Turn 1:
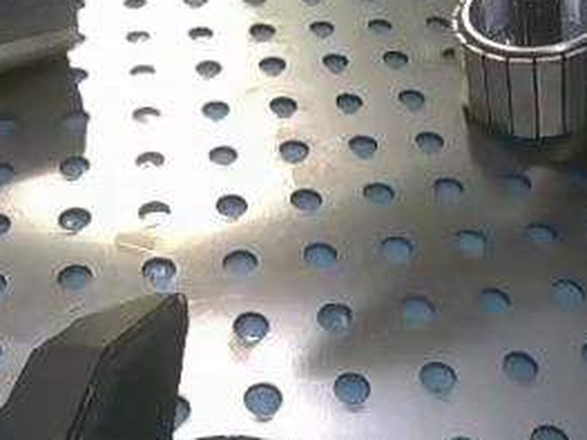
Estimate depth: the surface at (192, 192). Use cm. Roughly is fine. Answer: Roughly 18 centimeters.
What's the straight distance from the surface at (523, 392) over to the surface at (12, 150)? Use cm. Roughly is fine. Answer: Roughly 11 centimeters.
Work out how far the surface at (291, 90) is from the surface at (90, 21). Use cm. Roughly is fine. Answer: Roughly 6 centimeters.
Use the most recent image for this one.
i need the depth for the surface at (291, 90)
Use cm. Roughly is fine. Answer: Roughly 20 centimeters.
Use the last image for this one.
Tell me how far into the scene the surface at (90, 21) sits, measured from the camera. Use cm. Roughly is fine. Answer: Roughly 22 centimeters.
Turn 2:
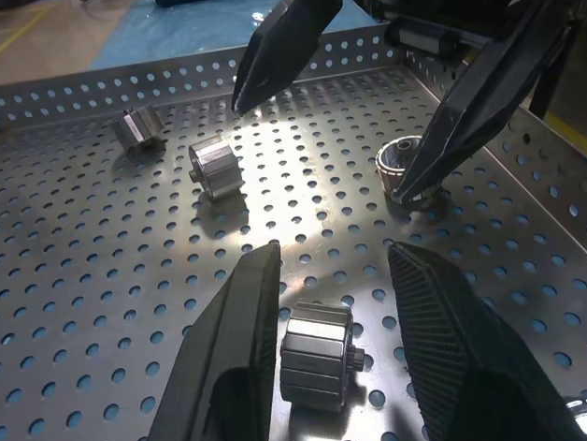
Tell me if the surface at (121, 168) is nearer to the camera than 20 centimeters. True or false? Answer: False.
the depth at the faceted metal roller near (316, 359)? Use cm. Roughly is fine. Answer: Roughly 12 centimeters.
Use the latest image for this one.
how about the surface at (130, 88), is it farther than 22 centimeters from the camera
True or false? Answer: True.
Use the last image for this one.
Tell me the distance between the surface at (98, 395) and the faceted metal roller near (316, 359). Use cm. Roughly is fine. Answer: Roughly 10 centimeters.
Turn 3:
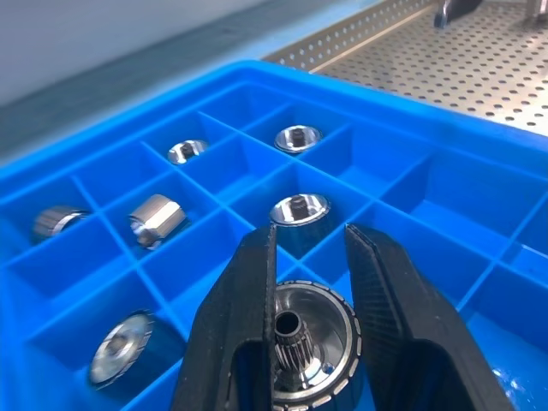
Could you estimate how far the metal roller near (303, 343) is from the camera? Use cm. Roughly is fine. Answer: Roughly 9 centimeters.
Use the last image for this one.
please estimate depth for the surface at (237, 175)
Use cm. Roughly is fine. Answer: Roughly 24 centimeters.
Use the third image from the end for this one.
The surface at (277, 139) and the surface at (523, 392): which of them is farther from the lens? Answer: The surface at (277, 139).
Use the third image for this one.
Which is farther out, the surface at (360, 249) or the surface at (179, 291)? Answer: The surface at (179, 291).
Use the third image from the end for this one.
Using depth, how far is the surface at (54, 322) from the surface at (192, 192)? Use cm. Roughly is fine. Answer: Roughly 4 centimeters.
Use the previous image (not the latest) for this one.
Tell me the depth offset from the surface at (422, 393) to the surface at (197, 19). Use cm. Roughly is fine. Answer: Roughly 46 centimeters.
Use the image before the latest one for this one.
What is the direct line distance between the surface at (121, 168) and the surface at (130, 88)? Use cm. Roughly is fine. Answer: Roughly 11 centimeters.
